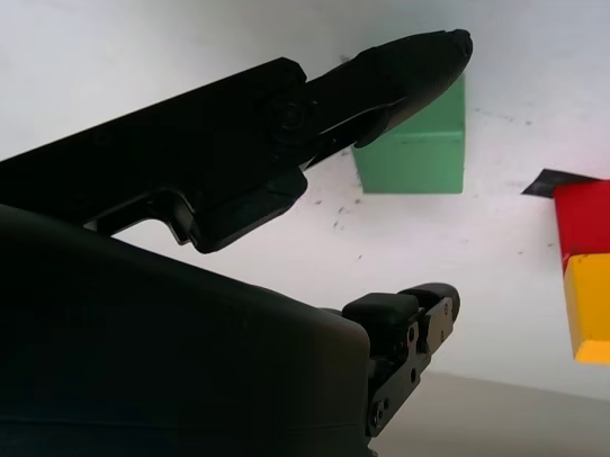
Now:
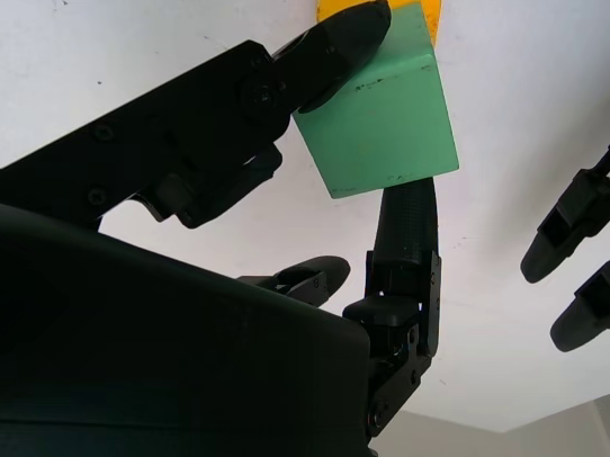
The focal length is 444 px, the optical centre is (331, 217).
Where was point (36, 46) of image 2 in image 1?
[317, 247]
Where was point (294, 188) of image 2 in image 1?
[513, 298]
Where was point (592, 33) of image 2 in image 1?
out of view
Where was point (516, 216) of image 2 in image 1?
out of view
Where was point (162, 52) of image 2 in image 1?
[410, 245]
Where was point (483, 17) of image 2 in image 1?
out of view
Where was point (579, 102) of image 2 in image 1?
out of view
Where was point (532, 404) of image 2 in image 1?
out of view
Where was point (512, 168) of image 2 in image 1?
out of view
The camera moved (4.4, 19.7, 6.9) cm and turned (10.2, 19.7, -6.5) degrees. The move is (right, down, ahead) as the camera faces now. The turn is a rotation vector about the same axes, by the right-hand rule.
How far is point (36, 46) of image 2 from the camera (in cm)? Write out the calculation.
Same point in image 1: (317, 247)
Lens distortion: small
Without the rotation = (317, 247) rotated by (-10.2, -19.7, 6.5) degrees = (144, 323)
Shift in y = 323 - 46 = 277 px
Pixels from centre = 323 - 217 = 106 px
Depth = (focal length * move down - pixels from centre * move ahead) / shift = (444 * 19.7 - 106 * 6.9) / 277 = (8746.8 - 731.4) / 277 = 8015.4 / 277 = 28.9 cm
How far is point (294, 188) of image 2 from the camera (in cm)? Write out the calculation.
Same point in image 1: (513, 298)
Lens distortion: small
Without the rotation = (513, 298) rotated by (-10.2, -19.7, 6.5) degrees = (342, 386)
Shift in y = 386 - 188 = 198 px
Pixels from centre = 386 - 217 = 169 px
Depth = (focal length * move down - pixels from centre * move ahead) / shift = (444 * 19.7 - 169 * 6.9) / 198 = (8746.8 - 1166.1) / 198 = 7580.7 / 198 = 38.3 cm
